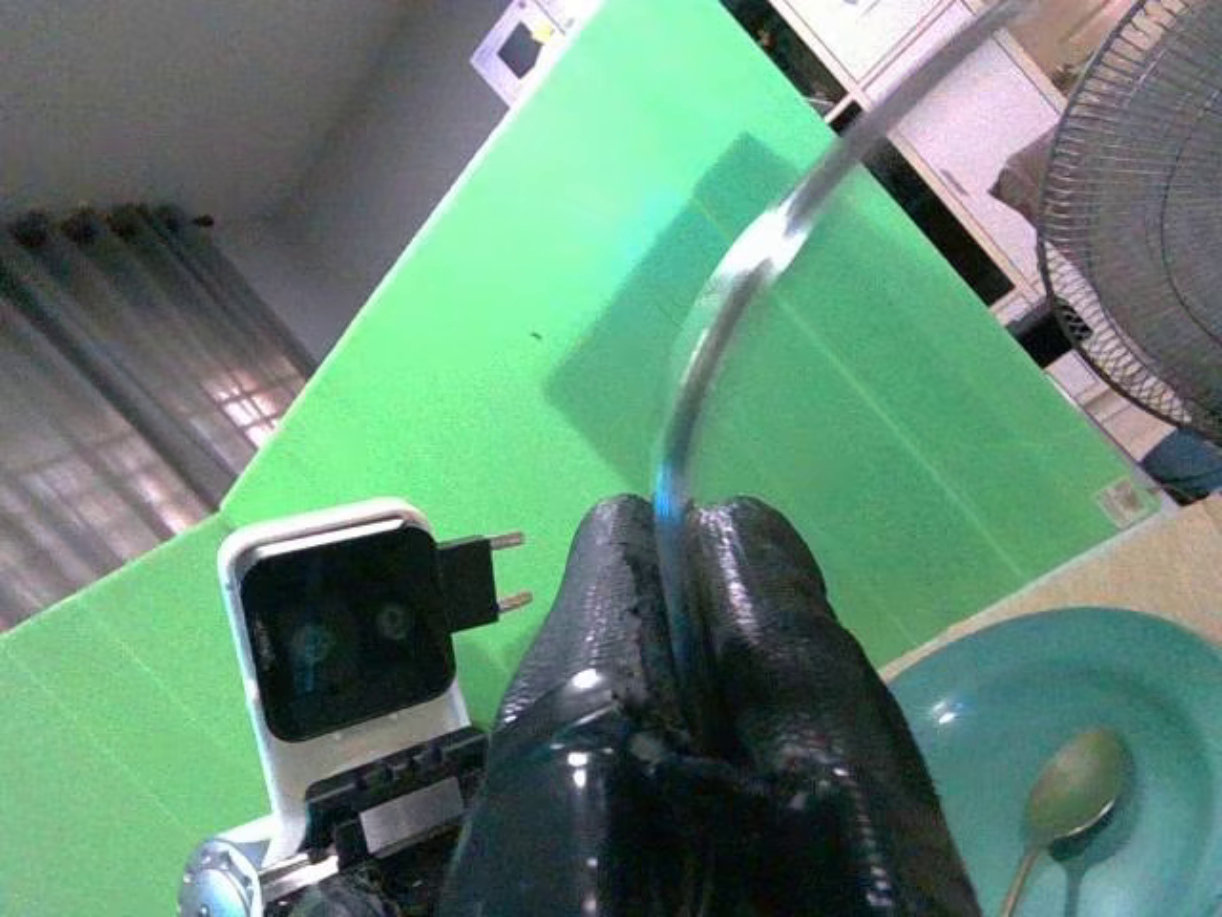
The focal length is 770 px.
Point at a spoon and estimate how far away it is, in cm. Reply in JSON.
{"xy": [1060, 791], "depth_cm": 32.6}
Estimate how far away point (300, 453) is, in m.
0.720
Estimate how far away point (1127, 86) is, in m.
0.602
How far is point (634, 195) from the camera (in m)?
0.526
